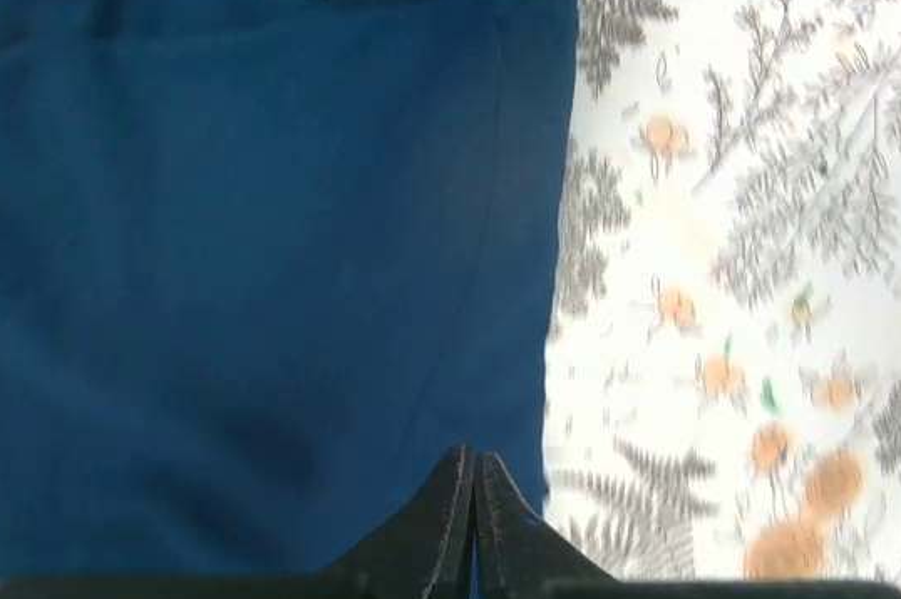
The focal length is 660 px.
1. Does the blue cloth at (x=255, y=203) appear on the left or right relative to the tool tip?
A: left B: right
A
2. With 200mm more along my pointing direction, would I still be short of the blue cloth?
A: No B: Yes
A
